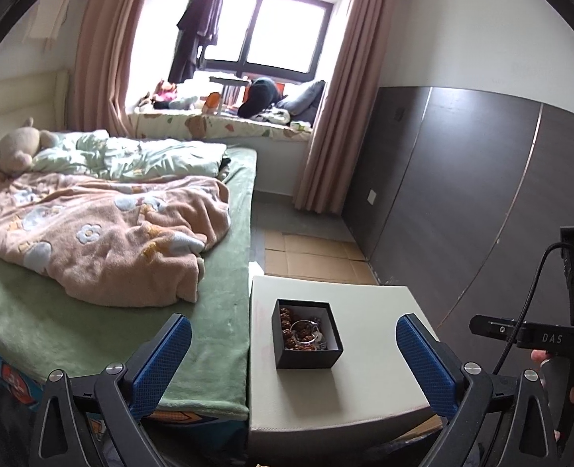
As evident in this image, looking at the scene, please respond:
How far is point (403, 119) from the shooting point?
130.4 cm

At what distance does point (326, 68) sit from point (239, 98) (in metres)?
0.95

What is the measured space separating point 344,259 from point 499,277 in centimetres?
102.4

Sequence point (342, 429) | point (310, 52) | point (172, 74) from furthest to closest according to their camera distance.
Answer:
1. point (310, 52)
2. point (172, 74)
3. point (342, 429)

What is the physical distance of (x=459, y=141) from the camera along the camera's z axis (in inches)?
33.12

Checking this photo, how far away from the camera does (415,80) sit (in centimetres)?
116.0

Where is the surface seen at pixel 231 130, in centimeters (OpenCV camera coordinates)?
(-42.7, -79.7, 174.6)

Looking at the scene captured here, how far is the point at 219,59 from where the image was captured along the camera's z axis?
7.210ft

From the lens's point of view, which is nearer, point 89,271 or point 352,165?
point 89,271

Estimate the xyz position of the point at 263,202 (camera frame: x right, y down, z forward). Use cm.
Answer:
(-19.7, -26.4, 205.6)

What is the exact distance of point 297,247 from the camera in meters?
1.58

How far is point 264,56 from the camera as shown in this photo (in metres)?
2.23

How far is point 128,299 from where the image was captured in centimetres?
37.5

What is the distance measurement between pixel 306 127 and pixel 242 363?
180.2 cm

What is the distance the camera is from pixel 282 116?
1906mm

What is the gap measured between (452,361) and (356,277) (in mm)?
1396

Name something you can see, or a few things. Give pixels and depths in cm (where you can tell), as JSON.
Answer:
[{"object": "curtained window seat", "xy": [227, 126]}, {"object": "pale square table", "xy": [370, 349], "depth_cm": 43.5}, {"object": "small black box", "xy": [307, 356], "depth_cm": 35.5}, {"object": "brown bead bracelet", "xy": [286, 327]}, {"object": "pink blanket", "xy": [103, 238], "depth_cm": 42.4}, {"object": "bed", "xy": [103, 309], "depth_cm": 35.9}]

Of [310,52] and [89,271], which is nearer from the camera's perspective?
[89,271]
